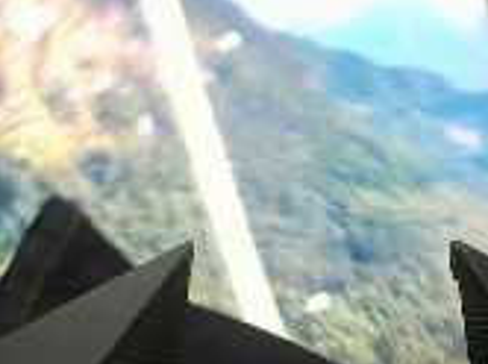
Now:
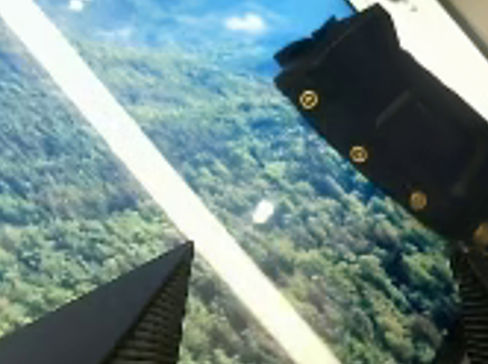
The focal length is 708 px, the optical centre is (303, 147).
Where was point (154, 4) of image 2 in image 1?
[397, 90]
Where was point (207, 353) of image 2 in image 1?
out of view
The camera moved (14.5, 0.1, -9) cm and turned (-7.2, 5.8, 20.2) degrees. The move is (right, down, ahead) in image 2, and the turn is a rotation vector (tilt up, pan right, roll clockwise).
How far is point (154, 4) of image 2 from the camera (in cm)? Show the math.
Same point in image 1: (397, 90)
Lens distortion: small
Without the rotation = (397, 90) rotated by (7.2, -5.8, -20.2) degrees = (286, -16)
Disparity in x = 286 − 154 = 132 px
Pixels from centre = 286 − 303 = -17 px
Depth = (focal length × move right − pixels from centre × move ahead) / disparity = (708 × 14.5 − (-17) × (-9)) / 132 = (10266 − 153) / 132 = 10113 / 132 = 76.6 cm
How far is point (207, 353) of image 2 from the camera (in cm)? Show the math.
Same point in image 1: out of view, so can't triangulate
Estimated depth ≈ 56.4 cm
